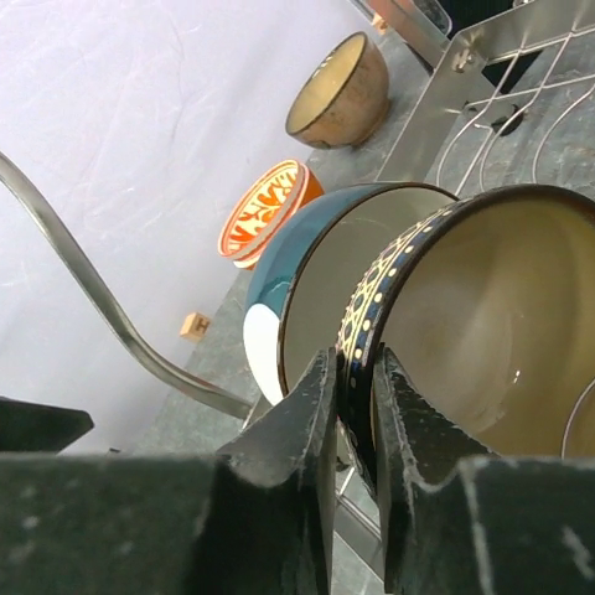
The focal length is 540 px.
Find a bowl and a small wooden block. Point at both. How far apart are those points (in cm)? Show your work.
Bowl: pixel (337, 112), depth ≈ 51.8 cm
Small wooden block: pixel (196, 325), depth ≈ 68.5 cm
Gap in the image plane ≈ 28.6 cm
Depth gap = 68.5 - 51.8 = 16.7 cm
Distance = sqrt(gap in the image plane^2 + depth gap^2) = sqrt(28.6^2 + 16.7^2) = 33.1 cm
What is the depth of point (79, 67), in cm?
60.9
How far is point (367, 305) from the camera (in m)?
0.138
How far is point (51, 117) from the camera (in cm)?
60.7
